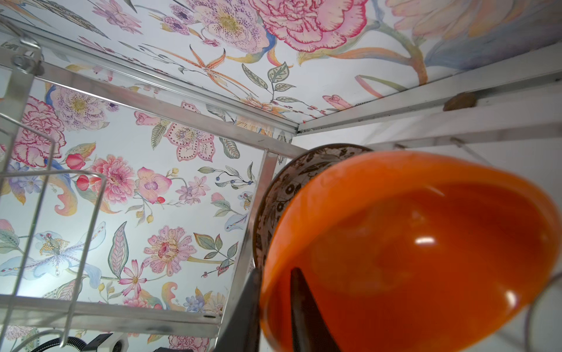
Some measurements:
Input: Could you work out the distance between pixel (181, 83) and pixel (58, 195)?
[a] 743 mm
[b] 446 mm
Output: [b]
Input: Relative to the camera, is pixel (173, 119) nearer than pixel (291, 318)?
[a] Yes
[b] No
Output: [b]
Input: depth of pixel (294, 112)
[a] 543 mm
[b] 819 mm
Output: [a]
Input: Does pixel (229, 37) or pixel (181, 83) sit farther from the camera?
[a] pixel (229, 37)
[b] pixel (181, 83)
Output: [b]
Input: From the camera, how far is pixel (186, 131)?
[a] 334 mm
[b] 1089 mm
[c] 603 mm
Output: [c]
